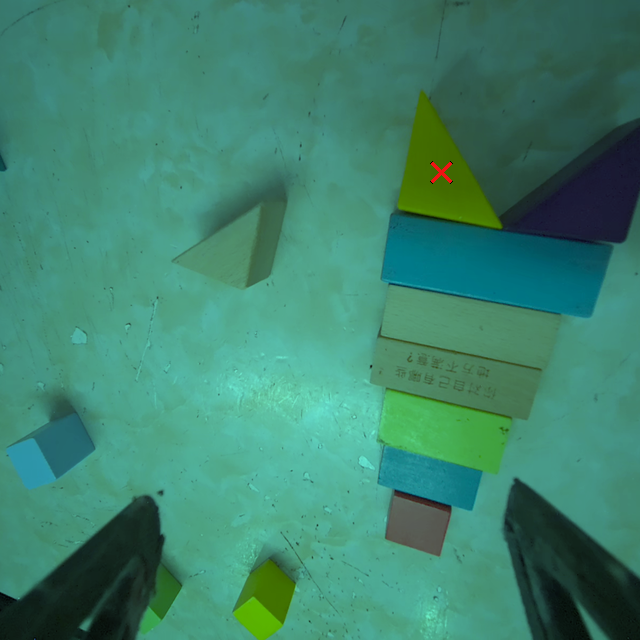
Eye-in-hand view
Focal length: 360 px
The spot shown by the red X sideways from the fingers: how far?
For the spot shown by the red X: 4.0 cm right.

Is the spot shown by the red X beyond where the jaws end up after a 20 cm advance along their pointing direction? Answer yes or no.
No.

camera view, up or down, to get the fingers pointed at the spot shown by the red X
It has to go up to point at the spot shown by the red X.

